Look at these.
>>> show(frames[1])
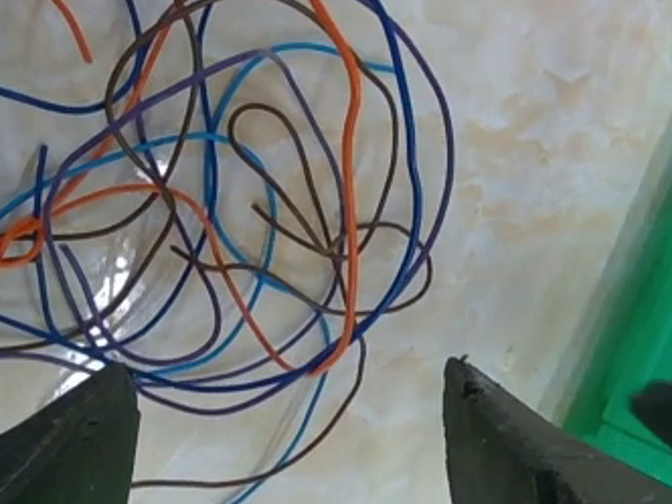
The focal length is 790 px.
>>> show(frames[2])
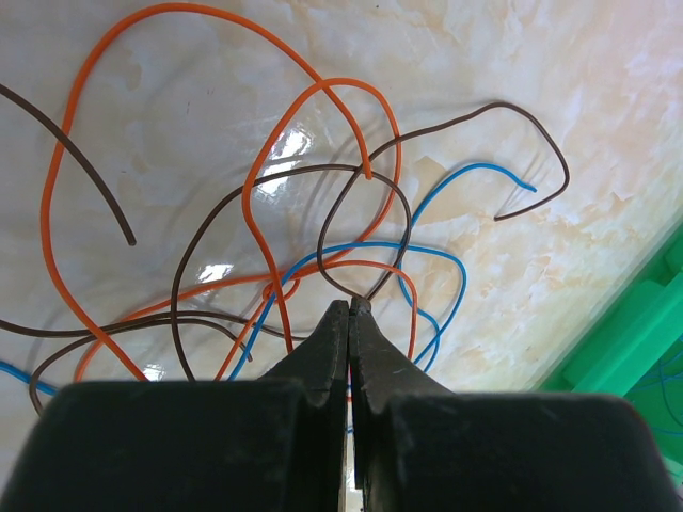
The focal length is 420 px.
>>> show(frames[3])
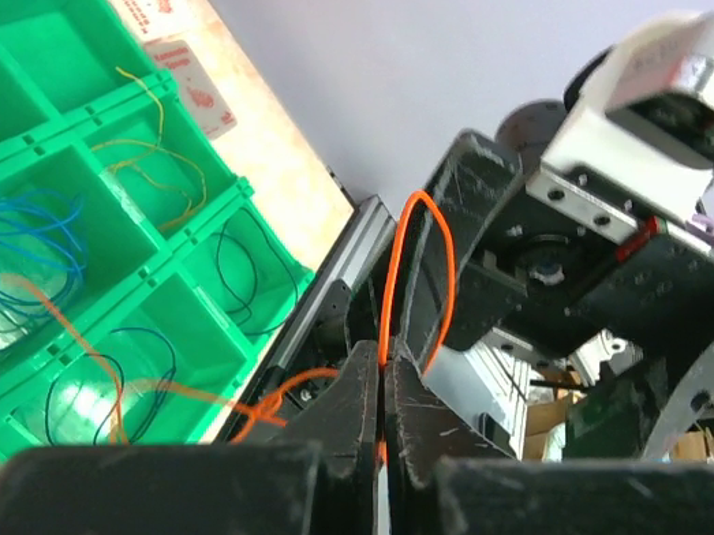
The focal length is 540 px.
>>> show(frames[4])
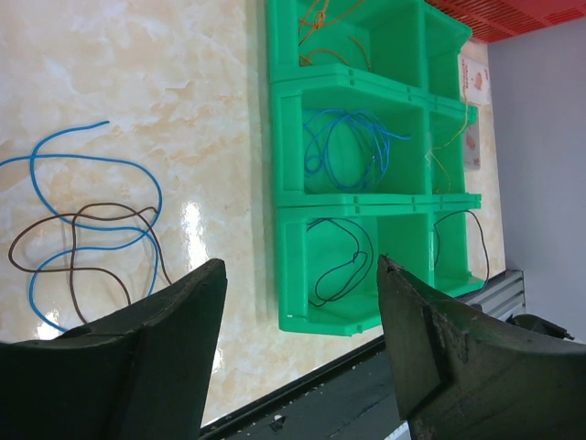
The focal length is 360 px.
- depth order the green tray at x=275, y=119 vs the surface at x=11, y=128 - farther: The green tray at x=275, y=119.
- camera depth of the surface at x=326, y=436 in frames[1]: 30cm.
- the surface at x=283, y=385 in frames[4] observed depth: 38cm.
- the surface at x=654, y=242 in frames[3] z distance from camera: 18cm.
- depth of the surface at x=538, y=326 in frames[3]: 24cm.
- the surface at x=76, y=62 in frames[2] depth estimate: 10cm.
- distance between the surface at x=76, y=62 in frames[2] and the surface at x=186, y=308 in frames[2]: 8cm.
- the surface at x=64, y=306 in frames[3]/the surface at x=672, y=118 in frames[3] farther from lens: The surface at x=64, y=306 in frames[3].
